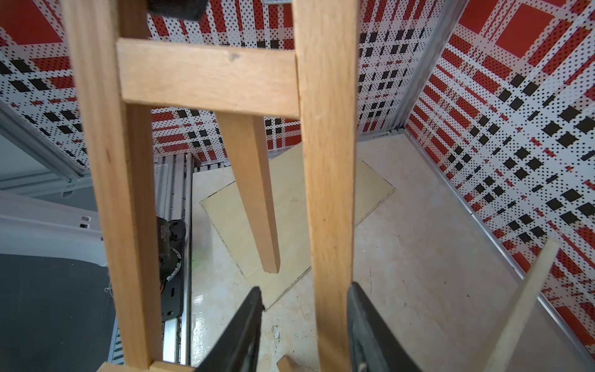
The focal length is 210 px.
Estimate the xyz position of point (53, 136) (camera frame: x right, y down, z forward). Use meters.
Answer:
(-0.588, -0.102, 0.495)

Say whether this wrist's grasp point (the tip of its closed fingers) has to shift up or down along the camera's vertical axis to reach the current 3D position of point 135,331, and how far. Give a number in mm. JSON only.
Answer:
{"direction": "down", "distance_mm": 18}

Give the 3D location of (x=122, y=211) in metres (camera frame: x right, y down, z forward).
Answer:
(-0.073, 0.011, 0.086)

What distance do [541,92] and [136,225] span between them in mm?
670

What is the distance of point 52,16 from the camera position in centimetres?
35.3

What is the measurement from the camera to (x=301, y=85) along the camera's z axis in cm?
6.5

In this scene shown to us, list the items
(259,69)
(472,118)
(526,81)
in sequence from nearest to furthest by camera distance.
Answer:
(259,69)
(526,81)
(472,118)

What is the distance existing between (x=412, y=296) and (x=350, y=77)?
518mm

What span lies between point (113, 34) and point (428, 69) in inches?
29.74

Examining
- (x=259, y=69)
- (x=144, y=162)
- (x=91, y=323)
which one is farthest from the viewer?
(x=91, y=323)

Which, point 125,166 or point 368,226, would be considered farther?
point 368,226

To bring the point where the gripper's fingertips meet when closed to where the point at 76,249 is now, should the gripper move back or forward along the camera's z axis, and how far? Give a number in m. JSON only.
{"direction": "forward", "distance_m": 0.187}

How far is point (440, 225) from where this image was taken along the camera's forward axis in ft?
1.794

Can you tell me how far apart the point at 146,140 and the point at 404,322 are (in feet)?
1.693

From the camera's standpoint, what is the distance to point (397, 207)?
571 millimetres

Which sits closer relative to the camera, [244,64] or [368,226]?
[244,64]

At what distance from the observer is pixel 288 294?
0.441 m

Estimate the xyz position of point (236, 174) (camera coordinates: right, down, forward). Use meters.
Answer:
(-0.034, -0.004, 0.115)

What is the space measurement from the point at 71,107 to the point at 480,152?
0.999 m

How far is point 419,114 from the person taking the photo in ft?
2.336

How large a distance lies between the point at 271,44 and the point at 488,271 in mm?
703

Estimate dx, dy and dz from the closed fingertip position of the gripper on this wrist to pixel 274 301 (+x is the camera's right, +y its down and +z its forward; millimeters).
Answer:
(-53, 177, 334)

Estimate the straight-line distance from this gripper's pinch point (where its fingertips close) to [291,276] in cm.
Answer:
39.0

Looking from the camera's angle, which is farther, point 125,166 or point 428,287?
point 428,287

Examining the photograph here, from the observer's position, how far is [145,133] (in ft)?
0.279

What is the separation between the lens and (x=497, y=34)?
0.459m

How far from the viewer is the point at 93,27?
0.066m
